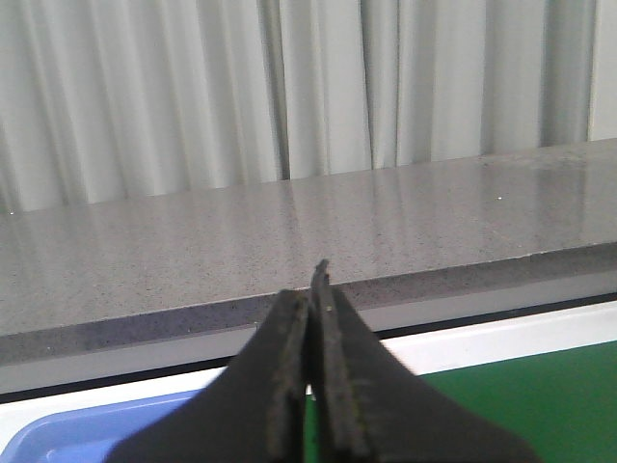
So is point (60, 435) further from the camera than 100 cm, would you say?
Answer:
No
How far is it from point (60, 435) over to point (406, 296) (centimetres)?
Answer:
43.5 cm
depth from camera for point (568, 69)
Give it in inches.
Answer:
49.1 in
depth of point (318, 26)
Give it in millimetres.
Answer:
1124 mm
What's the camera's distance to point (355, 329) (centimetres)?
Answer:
9.6 cm
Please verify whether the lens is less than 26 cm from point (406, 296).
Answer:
No
